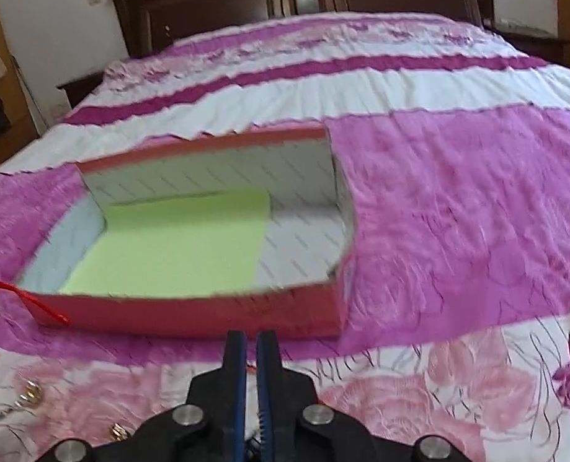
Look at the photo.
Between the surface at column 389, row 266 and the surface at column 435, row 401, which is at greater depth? The surface at column 389, row 266.
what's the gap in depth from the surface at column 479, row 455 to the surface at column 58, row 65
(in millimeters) About 1763 millimetres.
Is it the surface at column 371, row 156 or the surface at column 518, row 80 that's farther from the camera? My answer is the surface at column 518, row 80.
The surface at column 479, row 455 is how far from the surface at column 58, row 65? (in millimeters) The distance is about 2597 millimetres.
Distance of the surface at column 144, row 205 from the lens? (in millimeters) Looks like 391 millimetres.
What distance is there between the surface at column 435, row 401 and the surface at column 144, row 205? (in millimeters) I get 336 millimetres.
